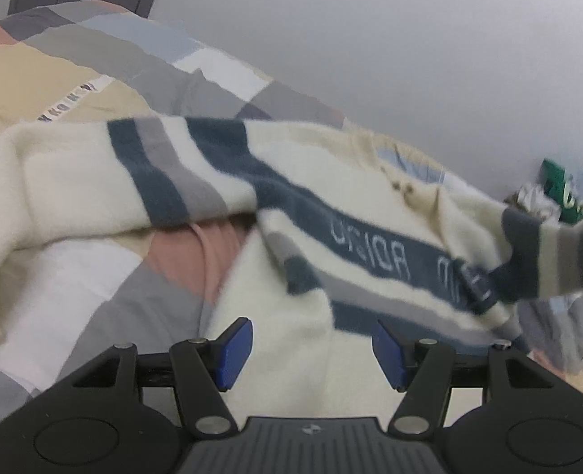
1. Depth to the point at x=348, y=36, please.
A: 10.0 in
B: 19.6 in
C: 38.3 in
C
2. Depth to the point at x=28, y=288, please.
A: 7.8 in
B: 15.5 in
A
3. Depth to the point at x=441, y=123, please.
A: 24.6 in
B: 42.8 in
B
